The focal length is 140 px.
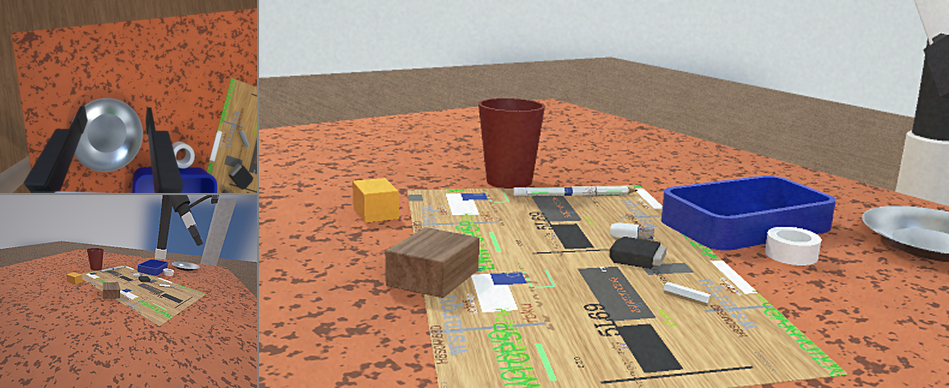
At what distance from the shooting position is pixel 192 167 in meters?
0.305

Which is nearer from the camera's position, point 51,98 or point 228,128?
point 51,98

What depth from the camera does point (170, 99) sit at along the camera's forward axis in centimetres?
31.0

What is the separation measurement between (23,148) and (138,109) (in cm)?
91.0

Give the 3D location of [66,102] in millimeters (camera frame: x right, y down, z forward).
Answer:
(-126, 13, 285)

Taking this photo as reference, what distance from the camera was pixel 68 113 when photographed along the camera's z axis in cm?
28.4

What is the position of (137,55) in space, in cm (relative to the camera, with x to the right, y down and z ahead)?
(2.0, -8.8, 30.6)

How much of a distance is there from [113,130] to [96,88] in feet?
0.312

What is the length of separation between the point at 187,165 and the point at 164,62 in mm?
220

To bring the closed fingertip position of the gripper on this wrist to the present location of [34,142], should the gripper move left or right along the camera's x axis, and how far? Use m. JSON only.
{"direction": "left", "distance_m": 0.168}

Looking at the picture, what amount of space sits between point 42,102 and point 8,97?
810 mm

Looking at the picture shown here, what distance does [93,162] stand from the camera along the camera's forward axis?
271mm

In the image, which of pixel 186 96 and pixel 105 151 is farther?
pixel 186 96

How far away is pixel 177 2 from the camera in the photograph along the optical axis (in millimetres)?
1018

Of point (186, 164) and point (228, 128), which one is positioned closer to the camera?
point (186, 164)

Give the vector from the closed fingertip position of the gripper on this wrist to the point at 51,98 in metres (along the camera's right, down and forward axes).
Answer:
(-0.140, -0.018, 0.113)

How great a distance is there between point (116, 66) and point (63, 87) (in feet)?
0.380

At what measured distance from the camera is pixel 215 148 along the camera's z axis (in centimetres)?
31.6

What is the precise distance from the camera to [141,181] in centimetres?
29.1

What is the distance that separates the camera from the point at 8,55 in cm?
87.3

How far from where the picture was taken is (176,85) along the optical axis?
31.3cm

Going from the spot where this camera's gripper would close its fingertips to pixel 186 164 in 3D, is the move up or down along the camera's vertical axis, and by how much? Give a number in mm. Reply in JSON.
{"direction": "down", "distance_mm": 118}

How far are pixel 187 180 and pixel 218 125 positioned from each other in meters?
0.141

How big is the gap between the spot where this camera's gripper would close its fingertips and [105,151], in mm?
150

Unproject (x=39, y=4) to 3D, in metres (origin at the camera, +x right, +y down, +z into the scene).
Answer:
(-0.574, -0.595, 0.909)
